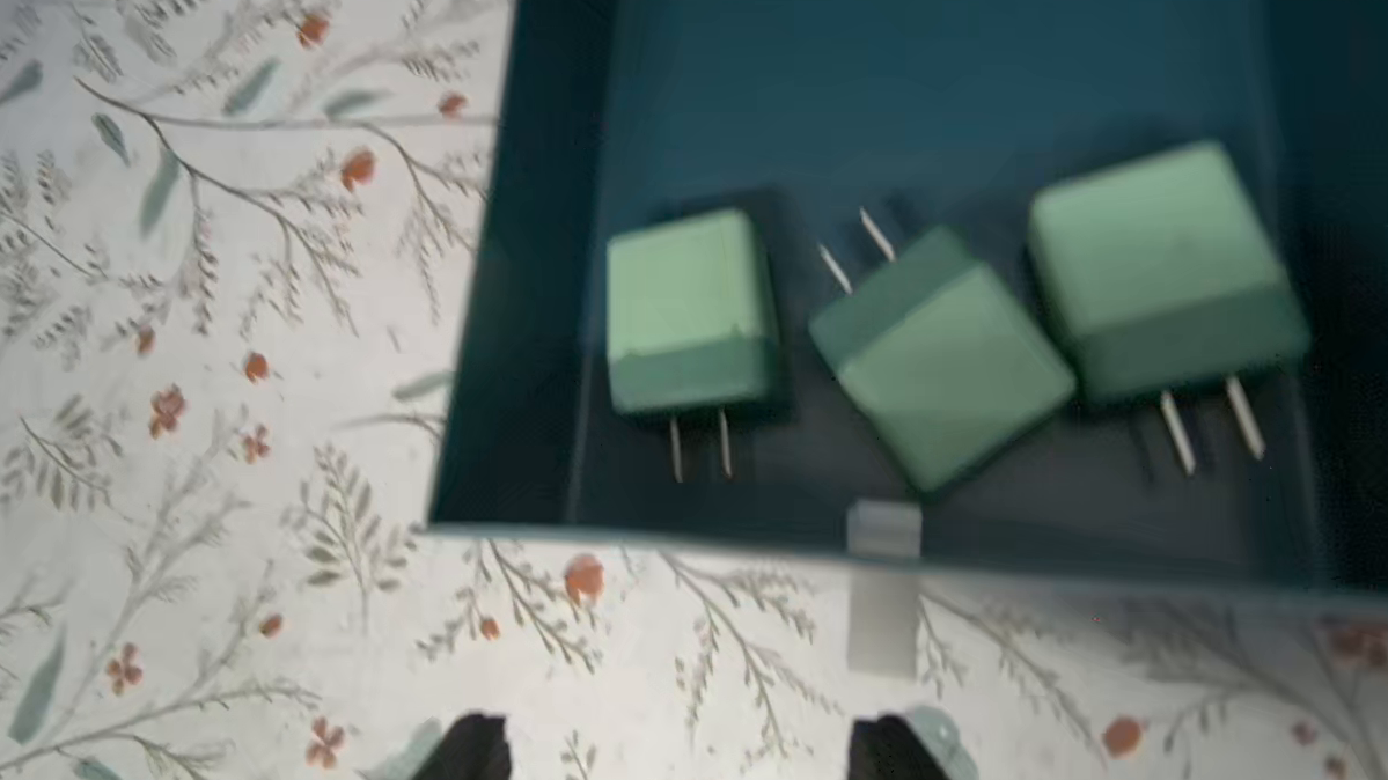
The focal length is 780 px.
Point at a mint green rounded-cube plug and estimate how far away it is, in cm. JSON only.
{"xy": [692, 341], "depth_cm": 19.2}
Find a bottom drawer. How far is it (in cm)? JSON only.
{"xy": [909, 38], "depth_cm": 22.9}
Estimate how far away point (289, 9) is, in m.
0.327
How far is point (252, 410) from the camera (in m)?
0.267
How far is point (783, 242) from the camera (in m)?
0.223
